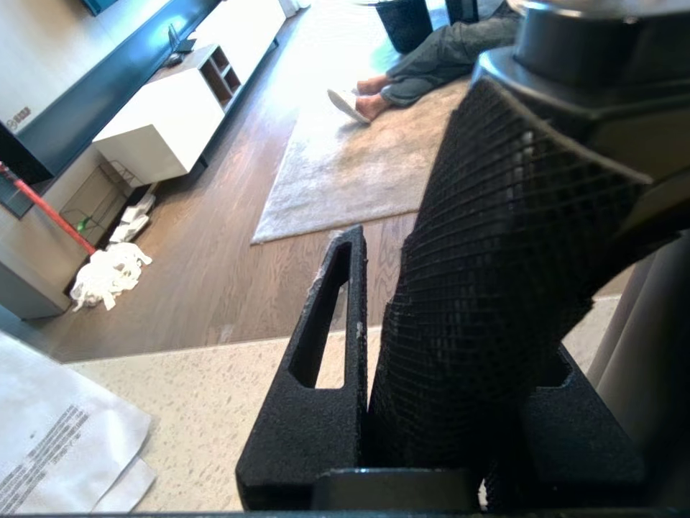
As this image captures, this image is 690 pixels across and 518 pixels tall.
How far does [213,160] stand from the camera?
9.152 ft

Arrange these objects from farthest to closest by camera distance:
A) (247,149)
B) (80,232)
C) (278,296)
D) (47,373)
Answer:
(247,149), (80,232), (278,296), (47,373)

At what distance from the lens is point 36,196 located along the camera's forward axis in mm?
2127

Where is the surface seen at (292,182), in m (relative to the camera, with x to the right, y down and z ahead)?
(-0.247, -0.369, 2.260)

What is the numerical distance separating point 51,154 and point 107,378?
90.39 inches

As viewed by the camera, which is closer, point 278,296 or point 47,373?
point 47,373

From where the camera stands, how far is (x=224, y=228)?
220.4cm

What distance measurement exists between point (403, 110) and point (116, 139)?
149.6 cm

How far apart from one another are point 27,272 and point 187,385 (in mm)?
2090

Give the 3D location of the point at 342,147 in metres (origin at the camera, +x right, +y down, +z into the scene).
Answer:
(-0.009, -0.549, 2.306)

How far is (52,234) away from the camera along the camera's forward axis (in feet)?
7.206

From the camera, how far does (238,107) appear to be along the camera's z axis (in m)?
3.256

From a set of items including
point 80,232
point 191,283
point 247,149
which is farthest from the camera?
point 247,149

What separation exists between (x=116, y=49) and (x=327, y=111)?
4.285 feet

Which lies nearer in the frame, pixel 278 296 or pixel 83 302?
pixel 278 296

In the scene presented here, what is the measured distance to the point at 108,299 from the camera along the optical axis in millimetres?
2119

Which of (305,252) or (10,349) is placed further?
(305,252)

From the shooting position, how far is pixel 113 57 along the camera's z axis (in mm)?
2751

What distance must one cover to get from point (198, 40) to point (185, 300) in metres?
2.248

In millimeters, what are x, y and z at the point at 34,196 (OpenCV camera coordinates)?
(-1373, -279, 2125)

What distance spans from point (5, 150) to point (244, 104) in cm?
152.0

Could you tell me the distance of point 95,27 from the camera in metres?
2.676

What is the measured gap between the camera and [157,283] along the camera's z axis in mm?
2100
